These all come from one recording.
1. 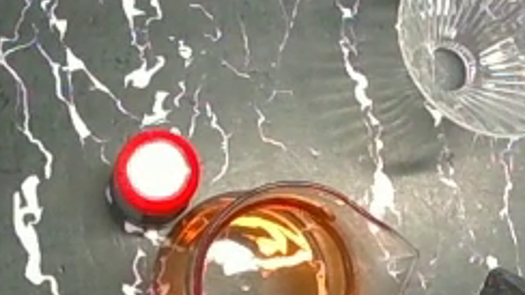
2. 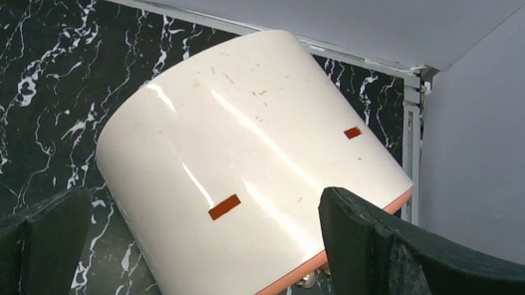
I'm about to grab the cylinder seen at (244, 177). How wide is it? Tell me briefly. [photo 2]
The width of the cylinder seen at (244, 177) is 0.205 m.
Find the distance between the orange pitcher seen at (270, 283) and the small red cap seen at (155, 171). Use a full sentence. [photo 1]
A string stretched from the orange pitcher seen at (270, 283) to the small red cap seen at (155, 171) would measure 0.106 m.
